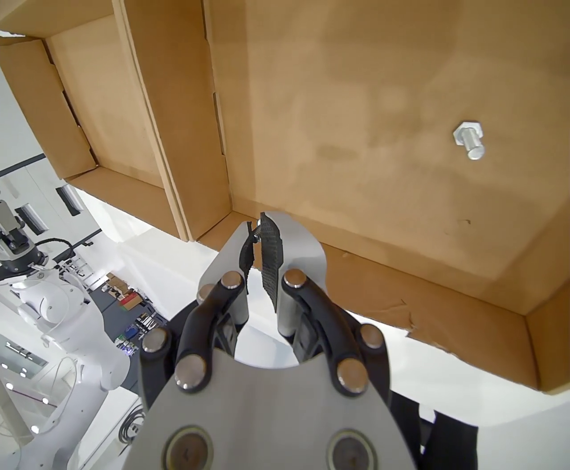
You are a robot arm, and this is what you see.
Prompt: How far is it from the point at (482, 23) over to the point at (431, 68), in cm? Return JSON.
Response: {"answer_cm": 2.9}

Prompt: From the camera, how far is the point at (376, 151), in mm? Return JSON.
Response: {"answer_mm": 151}

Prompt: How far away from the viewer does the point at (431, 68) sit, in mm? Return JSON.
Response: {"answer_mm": 110}

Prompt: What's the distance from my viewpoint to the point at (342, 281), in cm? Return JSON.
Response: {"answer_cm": 19.0}

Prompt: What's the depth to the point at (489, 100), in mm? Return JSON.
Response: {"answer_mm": 104}

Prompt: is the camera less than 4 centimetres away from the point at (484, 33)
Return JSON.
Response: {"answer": false}

